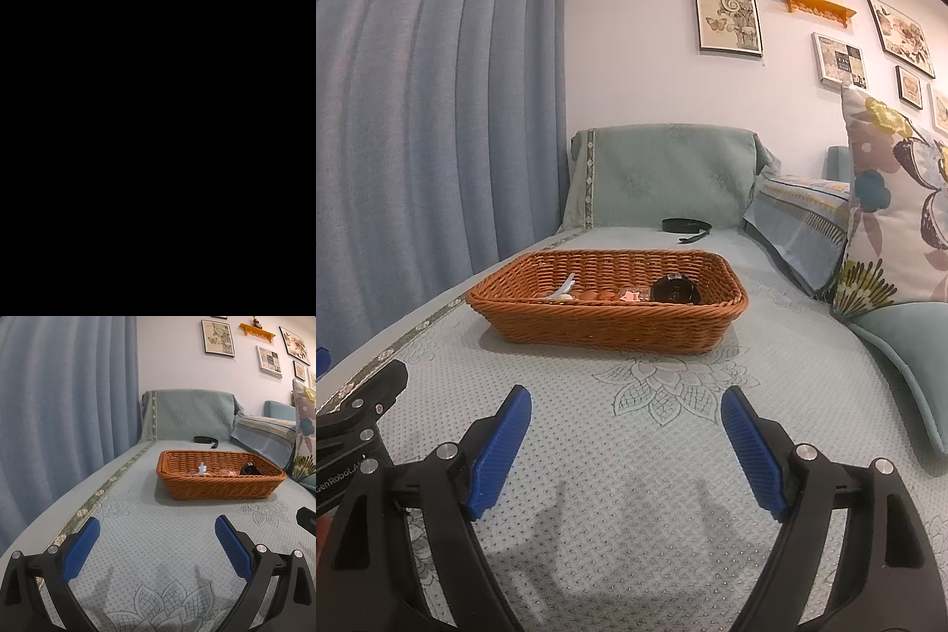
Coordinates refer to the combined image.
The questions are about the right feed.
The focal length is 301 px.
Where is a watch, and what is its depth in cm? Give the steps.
Position in the image: (674, 291)
Edges: (651, 286), (698, 289)
Apparent size = √((698 − 651)² + (289 − 286)²) = 47 px
Real size ≈ 5.4 cm
Distance from the camera = focal length × real size / apparent size = 301 × 5.4 / 47 = 34.6 cm
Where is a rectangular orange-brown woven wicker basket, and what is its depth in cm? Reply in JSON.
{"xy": [601, 328], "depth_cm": 28.2}
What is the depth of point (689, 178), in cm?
107.1
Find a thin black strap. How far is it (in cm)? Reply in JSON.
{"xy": [687, 227], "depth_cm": 100.9}
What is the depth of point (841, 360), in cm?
27.9
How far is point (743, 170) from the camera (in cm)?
102.6
